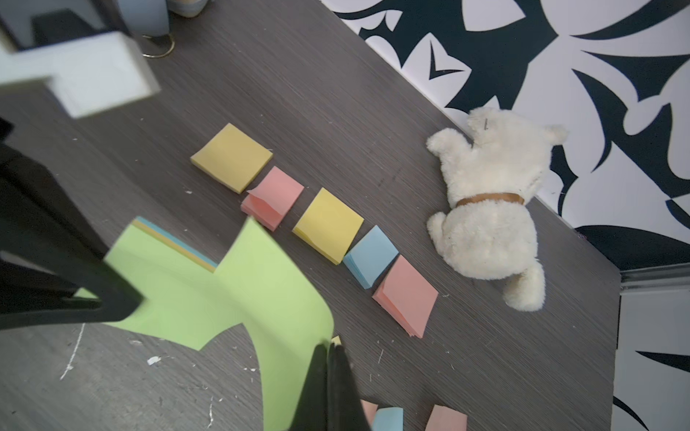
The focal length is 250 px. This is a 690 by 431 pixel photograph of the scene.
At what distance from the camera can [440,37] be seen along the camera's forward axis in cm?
46.7

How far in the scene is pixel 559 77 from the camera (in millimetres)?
422

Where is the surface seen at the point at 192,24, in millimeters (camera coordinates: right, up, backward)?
(-249, 291, -389)

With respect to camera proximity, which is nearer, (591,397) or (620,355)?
(591,397)

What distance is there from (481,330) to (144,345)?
432 mm

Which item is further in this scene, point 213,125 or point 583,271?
point 583,271

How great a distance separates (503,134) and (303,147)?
0.949 feet

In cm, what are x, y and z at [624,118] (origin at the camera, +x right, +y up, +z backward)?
(44.2, 14.3, -41.4)

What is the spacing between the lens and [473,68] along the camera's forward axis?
1.557 ft

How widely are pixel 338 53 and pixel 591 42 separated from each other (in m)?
0.389

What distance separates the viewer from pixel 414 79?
531mm

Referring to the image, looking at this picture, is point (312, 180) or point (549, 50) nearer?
point (312, 180)

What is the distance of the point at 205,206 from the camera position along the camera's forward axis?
30.6 cm

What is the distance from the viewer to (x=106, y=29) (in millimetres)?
82

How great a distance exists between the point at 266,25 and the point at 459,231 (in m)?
0.464

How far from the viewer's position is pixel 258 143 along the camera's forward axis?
1.148ft

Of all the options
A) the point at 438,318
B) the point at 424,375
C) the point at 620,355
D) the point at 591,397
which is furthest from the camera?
the point at 620,355

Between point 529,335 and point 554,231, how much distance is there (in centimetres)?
22.2

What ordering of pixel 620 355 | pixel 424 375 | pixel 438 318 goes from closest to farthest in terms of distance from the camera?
1. pixel 424 375
2. pixel 438 318
3. pixel 620 355

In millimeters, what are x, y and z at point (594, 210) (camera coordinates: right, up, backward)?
(497, 9, -516)

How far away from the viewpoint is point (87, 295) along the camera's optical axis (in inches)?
4.94

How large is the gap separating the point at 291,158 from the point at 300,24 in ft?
0.925

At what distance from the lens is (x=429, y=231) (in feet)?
1.281
